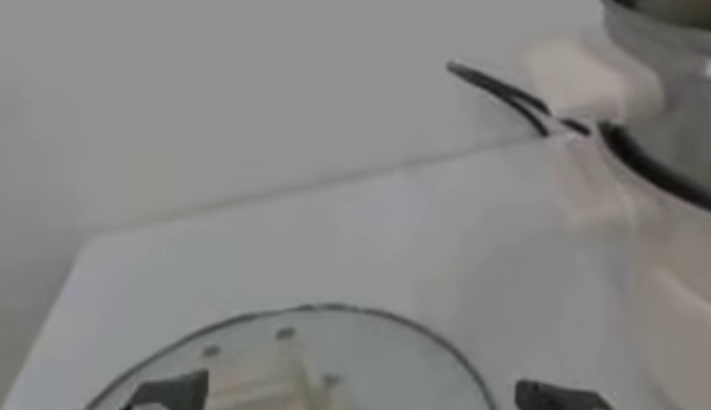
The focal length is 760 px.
[request] How distant is the spot at column 170, row 130 from the spot at column 364, row 42?
Options: 7 cm | 33 cm | 12 cm | 19 cm
[reply] 19 cm
[request] Less than 30 cm from the camera: is that where the spot at column 207, row 119 is?
Options: No | Yes
[reply] No
[request] Quick one: depth of the spot at column 3, row 293?
Options: 77 cm | 155 cm | 38 cm | 19 cm
[reply] 77 cm
[request] If you stretched a string from the spot at column 207, row 119 straight to the spot at column 35, row 119, how long would it be?
Options: 9 cm | 3 cm | 16 cm | 5 cm
[reply] 16 cm
[request] How far into the scene is the spot at column 35, row 119, counting from the camera?
Options: 68 cm | 139 cm | 572 cm | 282 cm
[reply] 68 cm
[request] Could you work out the distance between the spot at column 179, row 89 and the spot at column 3, row 293?
Options: 3 cm | 6 cm | 29 cm | 14 cm
[reply] 29 cm
